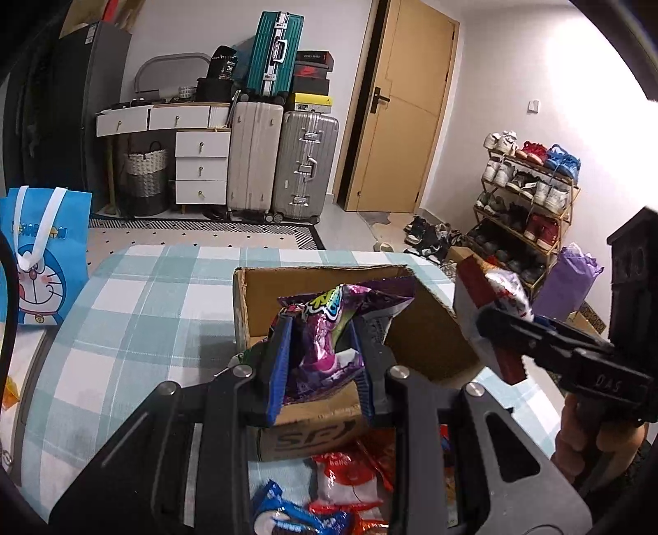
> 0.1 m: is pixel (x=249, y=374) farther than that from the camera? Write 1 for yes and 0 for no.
0
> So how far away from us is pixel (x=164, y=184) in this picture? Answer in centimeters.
151.5 cm
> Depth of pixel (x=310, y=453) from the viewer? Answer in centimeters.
17.8 cm
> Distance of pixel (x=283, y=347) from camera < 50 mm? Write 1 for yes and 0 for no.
0
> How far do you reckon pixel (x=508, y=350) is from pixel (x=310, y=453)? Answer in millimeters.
182 mm
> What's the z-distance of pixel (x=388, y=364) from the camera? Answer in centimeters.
8.3 cm
